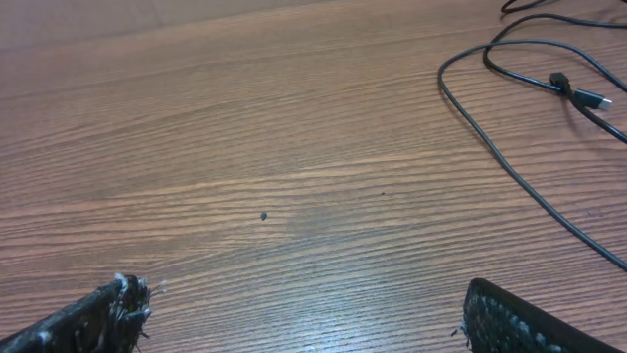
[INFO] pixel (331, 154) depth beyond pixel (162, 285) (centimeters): 7.1
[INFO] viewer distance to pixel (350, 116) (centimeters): 33.4
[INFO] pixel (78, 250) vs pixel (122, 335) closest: pixel (122, 335)
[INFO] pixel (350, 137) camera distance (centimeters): 31.3
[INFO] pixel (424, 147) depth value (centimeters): 29.6
